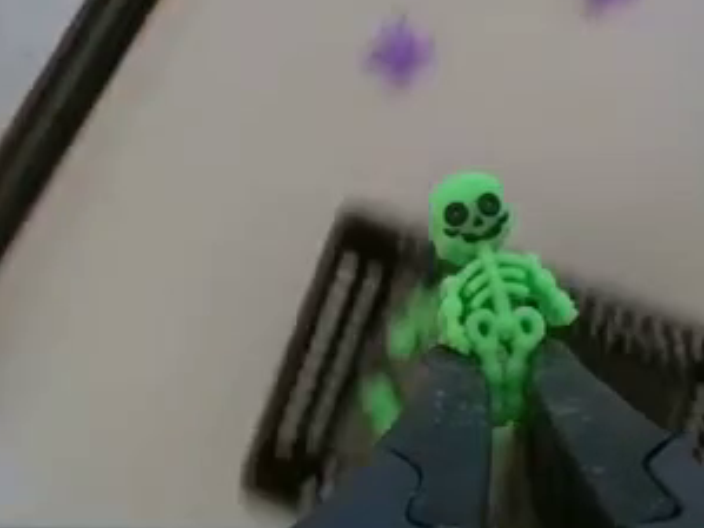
How far is the spot at (227,64) from where the picture was taken? Roughly is fine. Answer in a sentence.

The estimated depth of the spot at (227,64) from the camera is 36 cm.

How far is the spot at (220,300) from where the picture was taken? Roughly is fine. Answer in a sentence.

The estimated depth of the spot at (220,300) from the camera is 34 cm.

How far is the spot at (514,345) from where the picture was taken? Roughly is fine. Answer in a sentence.

The estimated depth of the spot at (514,345) from the camera is 10 cm.

How far is the spot at (356,519) from where the picture was taken? Roughly is fine. Answer in a sentence.

The estimated depth of the spot at (356,519) from the camera is 6 cm.

How far is the spot at (439,484) from where the picture was taken? Roughly is fine. Answer in a sentence.

The estimated depth of the spot at (439,484) from the camera is 7 cm.

How far is the spot at (486,467) from where the picture was taken? Roughly is fine. Answer in a sentence.

The estimated depth of the spot at (486,467) from the camera is 7 cm.

Can you tell how far the spot at (248,154) is from the camera? Roughly is fine. Answer in a sentence.

In this image, the depth of the spot at (248,154) is roughly 35 cm.

Next, the distance between the spot at (227,64) and the spot at (356,519). Roughly is fine. Answer in a sentence.

A straight line from the spot at (227,64) to the spot at (356,519) would be 32 cm long.

